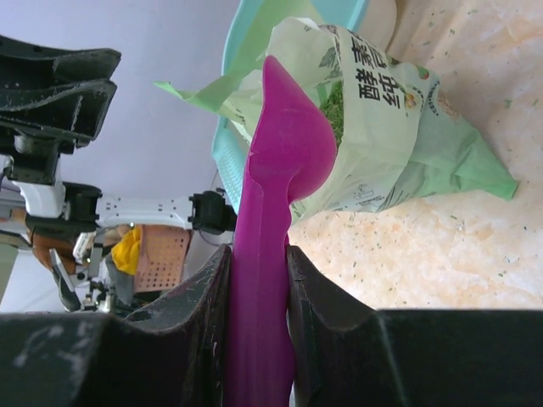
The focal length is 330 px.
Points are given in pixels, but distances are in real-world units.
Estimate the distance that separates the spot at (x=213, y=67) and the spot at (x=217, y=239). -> Around 47.0 centimeters, point to point.
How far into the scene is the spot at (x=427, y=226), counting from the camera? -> The spot at (x=427, y=226) sits about 40.0 centimeters away.
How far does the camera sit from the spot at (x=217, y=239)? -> It's roughly 96.6 centimeters from the lens.
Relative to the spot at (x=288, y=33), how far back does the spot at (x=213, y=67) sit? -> 63.3 centimeters.
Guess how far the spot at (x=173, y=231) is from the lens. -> Somewhere near 115.0 centimeters.
